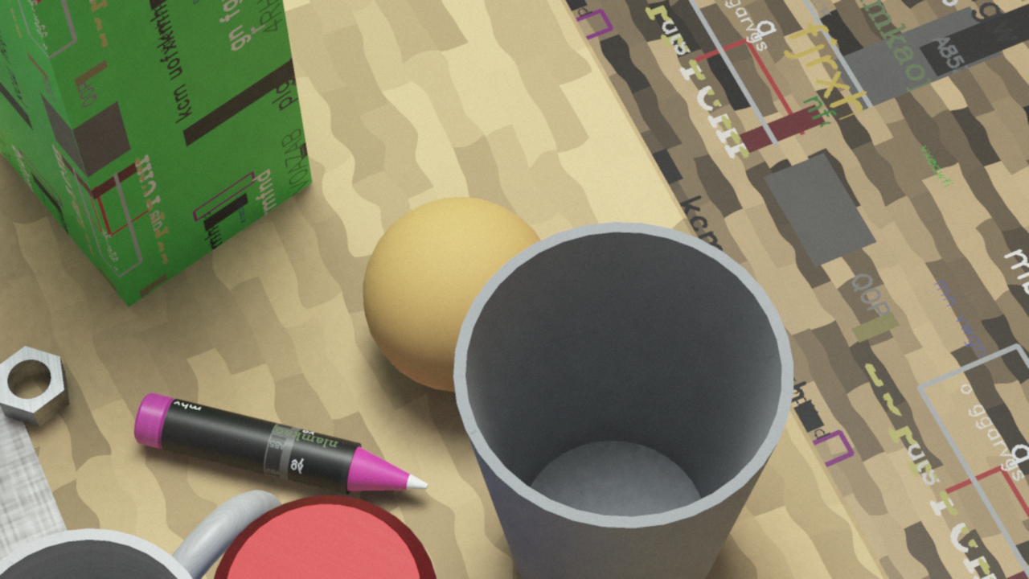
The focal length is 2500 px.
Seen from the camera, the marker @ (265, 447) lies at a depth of 719 millimetres.
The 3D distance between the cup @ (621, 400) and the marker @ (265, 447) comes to 103 millimetres.
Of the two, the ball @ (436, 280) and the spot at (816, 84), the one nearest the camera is the ball @ (436, 280).
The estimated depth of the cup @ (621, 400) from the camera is 712 millimetres.
